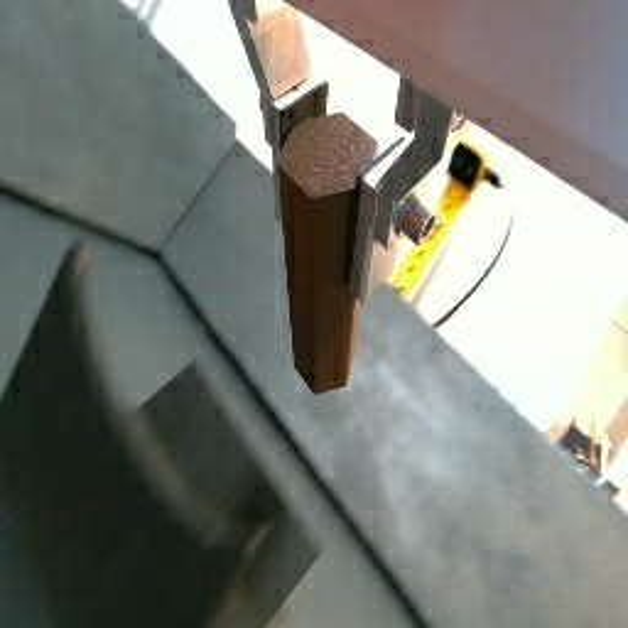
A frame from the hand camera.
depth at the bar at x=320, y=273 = 137mm
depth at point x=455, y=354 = 422mm
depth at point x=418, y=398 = 385mm
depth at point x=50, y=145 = 344mm
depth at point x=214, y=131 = 553mm
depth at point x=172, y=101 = 481mm
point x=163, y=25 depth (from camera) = 849mm
